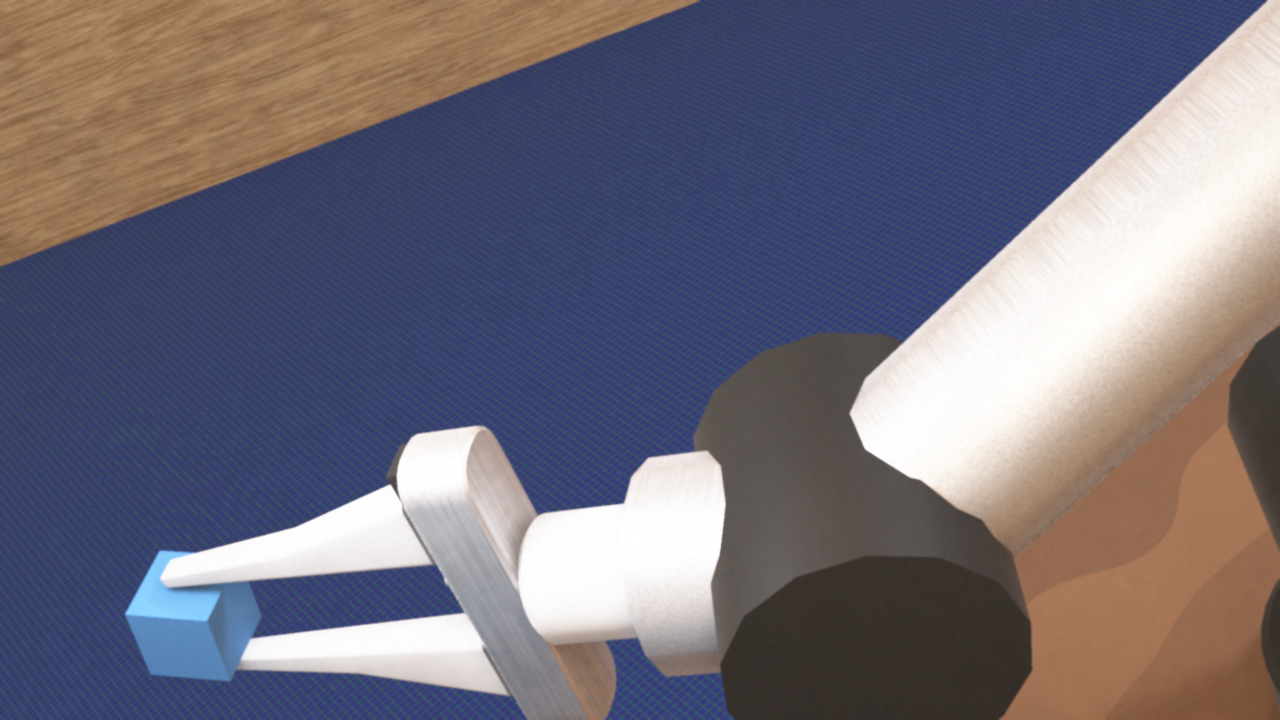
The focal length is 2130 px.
The straight-line distance between the cube at (192, 624) and point (1033, 684) is 0.39 m.
The photo places the cube at (192, 624) at a depth of 0.81 m.
In terms of distance to the camera, between point (1033, 684) and point (250, 103) the larger belongs to point (250, 103).
The camera depth at point (438, 599) is 2.24 m.
